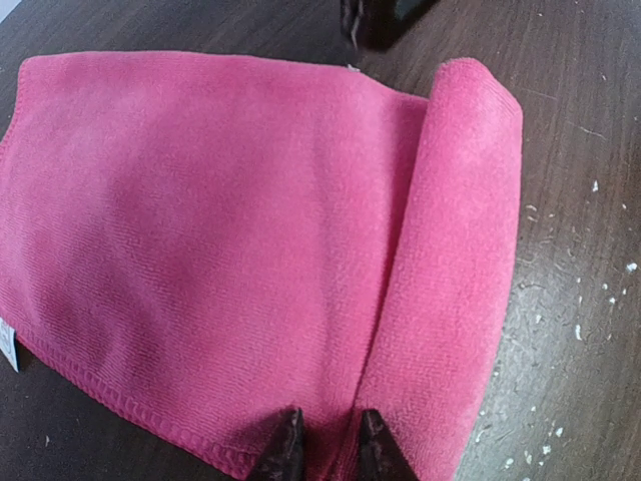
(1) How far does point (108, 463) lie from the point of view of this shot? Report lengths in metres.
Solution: roughly 0.099 metres
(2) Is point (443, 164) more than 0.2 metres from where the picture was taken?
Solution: no
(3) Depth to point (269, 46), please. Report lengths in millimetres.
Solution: roughly 146 millimetres
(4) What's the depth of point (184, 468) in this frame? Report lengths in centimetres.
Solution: roughly 9.9 centimetres
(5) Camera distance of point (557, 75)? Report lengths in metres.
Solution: roughly 0.138 metres
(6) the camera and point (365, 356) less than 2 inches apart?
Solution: no
